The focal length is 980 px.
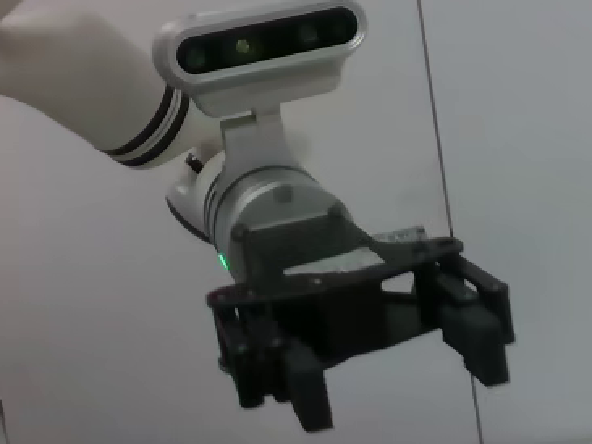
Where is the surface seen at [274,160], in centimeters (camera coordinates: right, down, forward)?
(-1.1, -3.1, 49.1)

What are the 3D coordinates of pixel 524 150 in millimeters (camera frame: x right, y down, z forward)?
(182, -57, 771)

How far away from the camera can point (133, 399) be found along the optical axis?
80.6cm

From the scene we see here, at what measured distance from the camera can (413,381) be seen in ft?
2.662

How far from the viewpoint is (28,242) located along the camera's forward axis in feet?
2.546

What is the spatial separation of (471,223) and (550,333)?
117 mm

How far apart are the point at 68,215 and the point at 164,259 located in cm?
8.0

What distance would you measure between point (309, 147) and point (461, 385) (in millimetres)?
238

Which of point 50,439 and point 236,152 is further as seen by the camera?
point 50,439

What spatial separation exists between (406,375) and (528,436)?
118 mm

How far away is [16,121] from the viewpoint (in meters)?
0.755

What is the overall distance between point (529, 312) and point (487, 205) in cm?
9.8

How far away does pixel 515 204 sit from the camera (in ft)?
2.561

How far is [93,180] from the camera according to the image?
0.766m

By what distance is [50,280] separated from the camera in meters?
0.783

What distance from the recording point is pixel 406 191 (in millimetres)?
773

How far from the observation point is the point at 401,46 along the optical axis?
74.7cm

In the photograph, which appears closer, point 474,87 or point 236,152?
point 236,152

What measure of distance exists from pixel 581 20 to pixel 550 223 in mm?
163

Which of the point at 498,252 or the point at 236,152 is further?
the point at 498,252

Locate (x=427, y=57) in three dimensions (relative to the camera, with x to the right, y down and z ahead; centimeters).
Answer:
(10.2, -12.8, 75.2)
